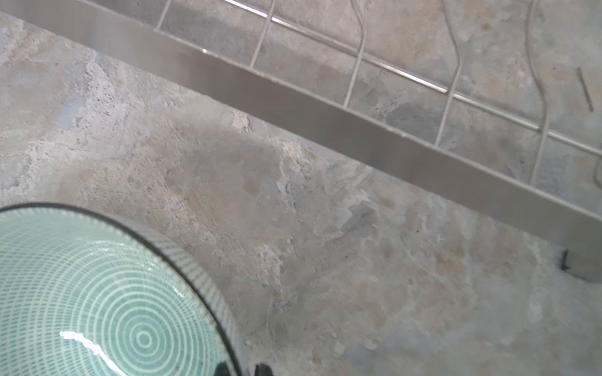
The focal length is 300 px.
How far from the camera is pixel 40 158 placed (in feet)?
0.43

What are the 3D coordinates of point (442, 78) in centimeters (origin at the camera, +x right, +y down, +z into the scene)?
(7.3, -5.4, 18.3)

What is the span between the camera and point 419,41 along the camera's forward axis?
183mm

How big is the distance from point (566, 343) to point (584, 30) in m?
0.16

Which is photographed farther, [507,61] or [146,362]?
[507,61]

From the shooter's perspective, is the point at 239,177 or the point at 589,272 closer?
the point at 239,177

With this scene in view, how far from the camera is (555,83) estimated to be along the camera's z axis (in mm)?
196

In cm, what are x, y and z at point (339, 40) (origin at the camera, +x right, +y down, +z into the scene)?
(1.8, -7.4, 17.4)

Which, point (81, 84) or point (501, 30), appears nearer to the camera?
point (81, 84)

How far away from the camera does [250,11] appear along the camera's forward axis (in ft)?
0.55

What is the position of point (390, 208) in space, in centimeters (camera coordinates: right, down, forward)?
(4.4, 1.0, 16.7)

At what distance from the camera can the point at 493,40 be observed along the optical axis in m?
0.19

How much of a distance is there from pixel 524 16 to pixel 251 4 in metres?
0.15

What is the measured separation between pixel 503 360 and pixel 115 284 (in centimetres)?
18.7

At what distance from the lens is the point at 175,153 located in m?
0.15

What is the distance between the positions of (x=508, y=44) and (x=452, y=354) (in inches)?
6.19

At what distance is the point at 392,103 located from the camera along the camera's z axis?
17.5cm

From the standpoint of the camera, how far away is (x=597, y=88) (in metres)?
0.20

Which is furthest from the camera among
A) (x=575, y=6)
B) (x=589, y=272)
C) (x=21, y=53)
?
(x=575, y=6)

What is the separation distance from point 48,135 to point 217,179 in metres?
0.09

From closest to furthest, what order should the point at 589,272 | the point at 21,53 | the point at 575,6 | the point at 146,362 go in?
the point at 146,362, the point at 21,53, the point at 589,272, the point at 575,6

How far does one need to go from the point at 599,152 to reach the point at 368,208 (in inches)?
5.02

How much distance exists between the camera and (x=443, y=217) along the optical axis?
172 mm
